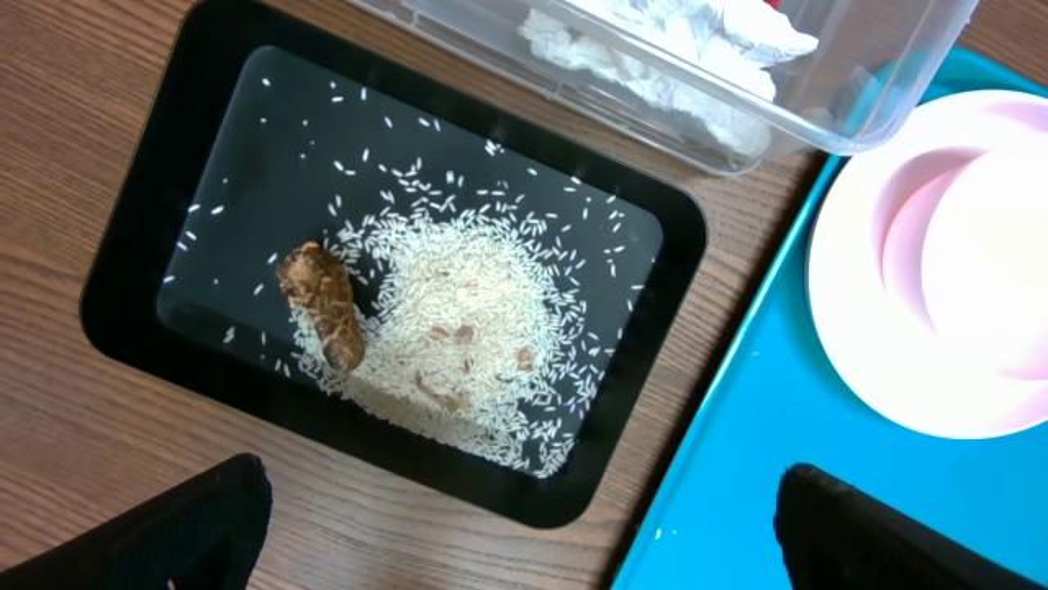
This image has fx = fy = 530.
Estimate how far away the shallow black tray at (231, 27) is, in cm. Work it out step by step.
Real size ≈ 27.3 cm
Edges: (135, 160), (649, 369)
Size in the image = sqrt((649 - 135)^2 + (369 - 160)^2) = 555 px
Distance = focal length * real size / size in the image = 530 * 27.3 / 555 = 26.1 cm
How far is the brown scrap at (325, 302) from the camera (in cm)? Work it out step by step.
Real size ≈ 6.6 cm
Edges: (294, 250), (361, 361)
Size in the image = sqrt((361 - 294)^2 + (361 - 250)^2) = 130 px
Distance = focal length * real size / size in the image = 530 * 6.6 / 130 = 26.9 cm
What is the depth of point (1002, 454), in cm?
31.5
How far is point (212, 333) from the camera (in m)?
0.29
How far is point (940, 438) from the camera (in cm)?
31.2
